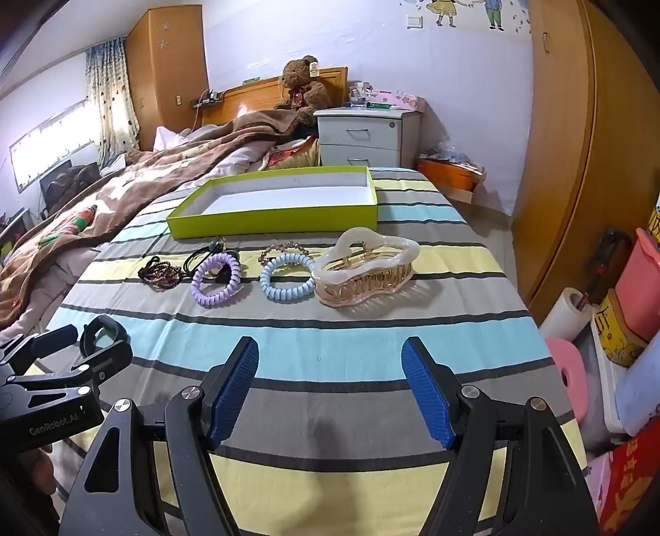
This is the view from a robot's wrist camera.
I need to know: is the spot at (511, 362) over 7 cm from the camera? Answer yes or no.

yes

Based on this photo, what's the distance between the spot at (257, 425) and the spot at (376, 493)? Report lengths in centimetres.

8.0 cm

Can you tell me which is farther away, the spot at (478, 271) or the spot at (376, 493)?

the spot at (478, 271)

From this vantage point, how far off is the spot at (257, 425)? Report lengths in centimetres.

13.0 cm

